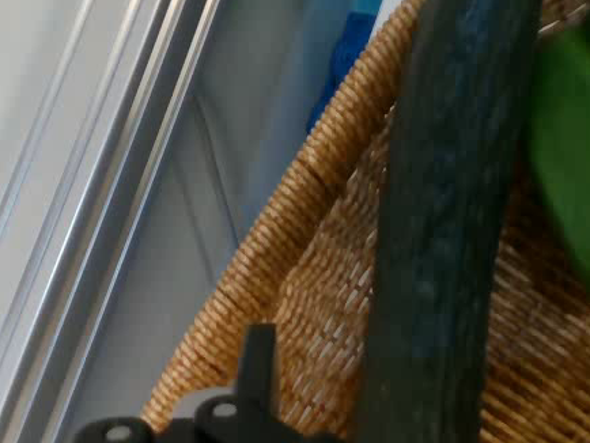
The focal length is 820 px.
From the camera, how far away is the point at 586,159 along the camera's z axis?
0.755 ft

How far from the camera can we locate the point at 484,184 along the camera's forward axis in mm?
235

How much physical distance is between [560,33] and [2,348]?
380 millimetres

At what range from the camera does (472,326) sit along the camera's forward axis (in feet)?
0.774

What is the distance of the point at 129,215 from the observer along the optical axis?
54.8cm

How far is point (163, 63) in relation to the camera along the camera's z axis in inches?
20.87

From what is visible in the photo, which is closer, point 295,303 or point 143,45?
point 295,303

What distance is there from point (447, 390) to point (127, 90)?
34.4 cm

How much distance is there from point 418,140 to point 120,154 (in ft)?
1.036

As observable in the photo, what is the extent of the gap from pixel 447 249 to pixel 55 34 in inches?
17.03

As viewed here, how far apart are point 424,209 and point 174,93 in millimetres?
350

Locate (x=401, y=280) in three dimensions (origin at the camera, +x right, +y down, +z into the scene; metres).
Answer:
(0.031, 0.017, 0.240)

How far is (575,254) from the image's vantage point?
0.755 feet

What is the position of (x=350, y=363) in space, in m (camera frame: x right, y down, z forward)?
(0.019, 0.048, 0.278)

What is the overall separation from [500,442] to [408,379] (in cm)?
5.5

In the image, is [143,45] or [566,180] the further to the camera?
[143,45]

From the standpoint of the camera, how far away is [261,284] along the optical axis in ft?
0.927

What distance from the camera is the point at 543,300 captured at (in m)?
0.272

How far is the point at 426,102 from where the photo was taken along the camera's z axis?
0.792 ft

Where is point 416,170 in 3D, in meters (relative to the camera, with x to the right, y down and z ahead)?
(0.036, -0.015, 0.241)

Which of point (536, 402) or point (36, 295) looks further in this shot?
point (36, 295)
